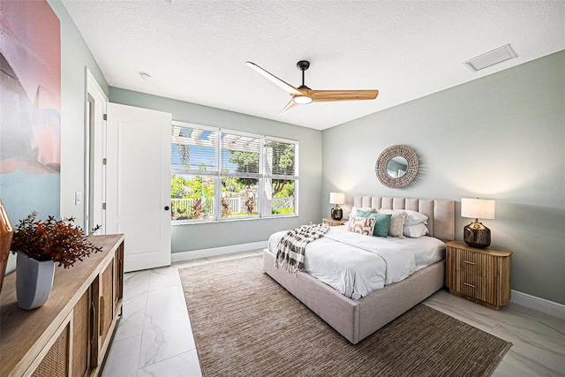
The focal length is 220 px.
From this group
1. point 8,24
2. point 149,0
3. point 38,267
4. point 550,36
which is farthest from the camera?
point 550,36

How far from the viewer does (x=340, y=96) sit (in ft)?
7.90

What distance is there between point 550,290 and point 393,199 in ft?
6.34

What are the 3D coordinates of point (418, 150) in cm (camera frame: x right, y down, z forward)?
(218, -61, 355)

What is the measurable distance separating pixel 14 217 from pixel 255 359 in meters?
1.76

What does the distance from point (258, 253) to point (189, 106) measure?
9.74ft

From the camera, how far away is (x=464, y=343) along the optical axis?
186cm

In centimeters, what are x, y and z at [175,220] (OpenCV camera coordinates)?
(-185, 55, 379)

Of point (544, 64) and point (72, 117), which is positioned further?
point (544, 64)

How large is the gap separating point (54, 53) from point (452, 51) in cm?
356

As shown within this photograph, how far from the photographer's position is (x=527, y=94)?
8.22 feet

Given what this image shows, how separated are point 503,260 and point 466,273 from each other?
1.23ft

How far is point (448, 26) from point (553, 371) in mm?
2860

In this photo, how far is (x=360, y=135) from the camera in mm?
4492

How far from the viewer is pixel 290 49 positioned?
233cm

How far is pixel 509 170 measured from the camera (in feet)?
8.64

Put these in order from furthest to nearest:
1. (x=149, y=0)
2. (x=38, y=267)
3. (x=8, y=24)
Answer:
(x=149, y=0) → (x=8, y=24) → (x=38, y=267)

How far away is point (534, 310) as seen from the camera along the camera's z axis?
2.40m

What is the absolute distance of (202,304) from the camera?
96.6 inches

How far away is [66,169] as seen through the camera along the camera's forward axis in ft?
6.10

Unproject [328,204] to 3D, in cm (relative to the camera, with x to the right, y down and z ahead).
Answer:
(111, 38, 530)

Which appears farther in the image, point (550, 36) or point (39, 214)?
point (550, 36)
